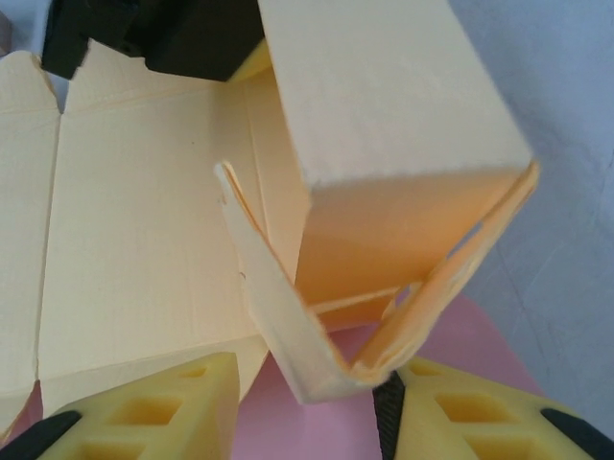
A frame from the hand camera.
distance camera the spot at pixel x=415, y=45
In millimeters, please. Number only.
71
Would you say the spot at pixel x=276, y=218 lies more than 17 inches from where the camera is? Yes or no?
No.
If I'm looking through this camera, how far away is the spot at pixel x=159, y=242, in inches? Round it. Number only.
7
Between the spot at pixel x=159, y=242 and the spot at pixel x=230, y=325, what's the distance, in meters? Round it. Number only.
0.05
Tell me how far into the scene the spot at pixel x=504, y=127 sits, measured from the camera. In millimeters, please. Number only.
63
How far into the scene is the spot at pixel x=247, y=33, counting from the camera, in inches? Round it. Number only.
6
